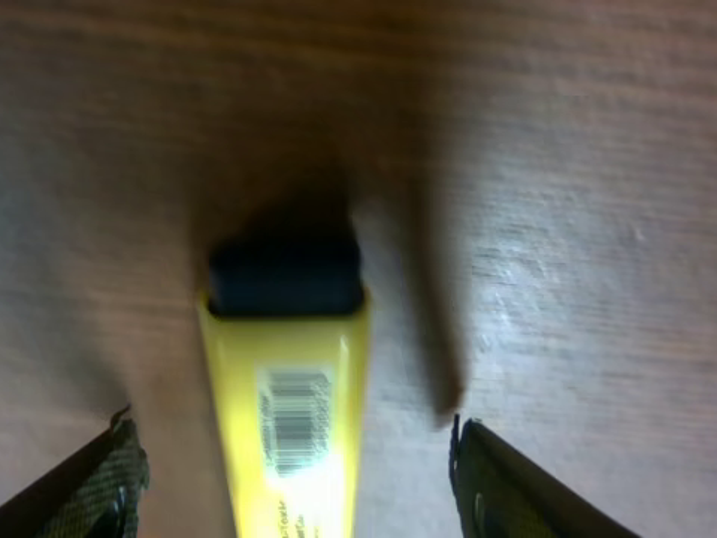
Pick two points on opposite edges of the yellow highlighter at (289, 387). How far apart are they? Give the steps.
Real size ~ 2.4 cm
Endpoints: (214, 393), (364, 382)
Apparent size = sqrt((364 - 214)**2 + (393 - 382)**2) = 150 px
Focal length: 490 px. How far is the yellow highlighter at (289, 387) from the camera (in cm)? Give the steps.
Distance = focal length * real size / apparent size = 490 * 2.4 / 150 = 7.8 cm
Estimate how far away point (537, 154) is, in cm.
7.0
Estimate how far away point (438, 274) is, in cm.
8.1
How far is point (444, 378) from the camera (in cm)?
9.4
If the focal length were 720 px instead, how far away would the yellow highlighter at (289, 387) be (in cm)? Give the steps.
Distance = focal length * real size / apparent size = 720 * 2.4 / 150 = 11.5 cm
